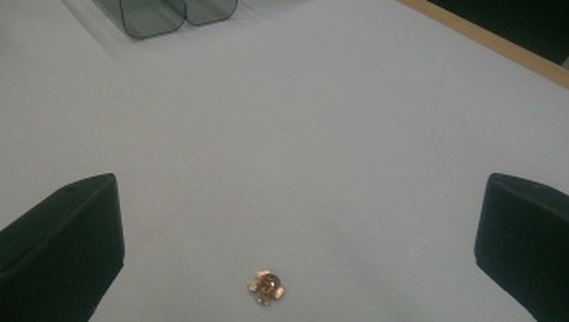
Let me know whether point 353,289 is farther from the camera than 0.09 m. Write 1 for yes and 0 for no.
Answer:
1
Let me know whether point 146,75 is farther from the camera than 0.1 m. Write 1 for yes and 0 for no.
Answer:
1
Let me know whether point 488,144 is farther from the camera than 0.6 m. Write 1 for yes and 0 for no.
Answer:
0
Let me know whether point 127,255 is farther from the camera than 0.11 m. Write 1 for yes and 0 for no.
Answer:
1
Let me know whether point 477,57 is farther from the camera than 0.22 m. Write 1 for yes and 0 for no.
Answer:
1
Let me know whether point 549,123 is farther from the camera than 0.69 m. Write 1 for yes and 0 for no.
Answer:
0
